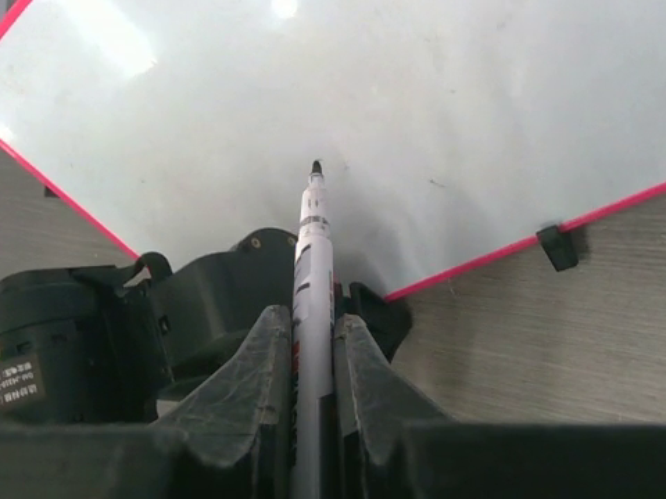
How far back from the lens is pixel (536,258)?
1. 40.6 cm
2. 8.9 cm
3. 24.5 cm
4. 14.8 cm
1

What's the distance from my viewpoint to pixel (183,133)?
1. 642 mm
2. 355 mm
2

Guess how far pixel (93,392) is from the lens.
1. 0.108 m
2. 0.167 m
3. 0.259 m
3

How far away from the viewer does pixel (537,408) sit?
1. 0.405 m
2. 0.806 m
1

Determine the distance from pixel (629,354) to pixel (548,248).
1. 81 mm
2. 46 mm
1

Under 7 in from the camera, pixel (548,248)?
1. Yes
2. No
2

